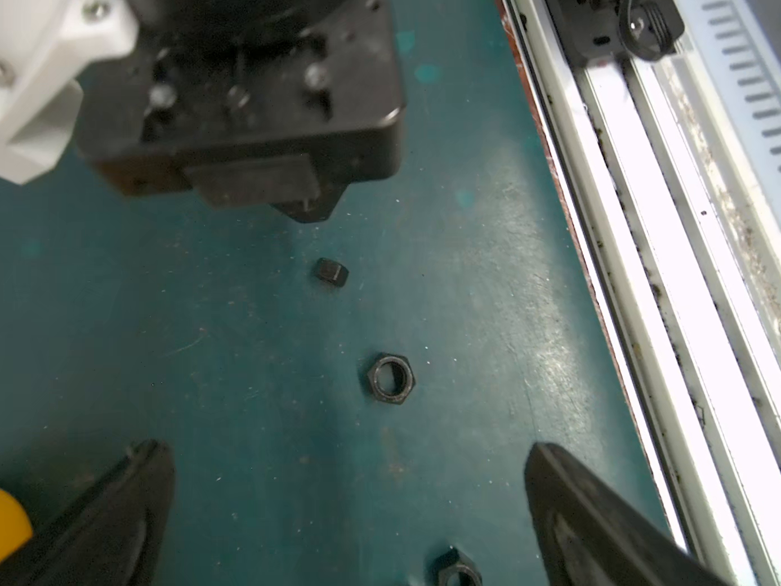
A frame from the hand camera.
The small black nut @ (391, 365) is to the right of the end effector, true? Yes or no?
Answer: Yes
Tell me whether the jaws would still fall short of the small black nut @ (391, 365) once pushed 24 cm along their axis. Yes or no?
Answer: No
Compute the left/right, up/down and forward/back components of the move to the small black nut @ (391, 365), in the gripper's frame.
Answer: Right by 2.3 cm, down by 6.2 cm, forward by 10.0 cm
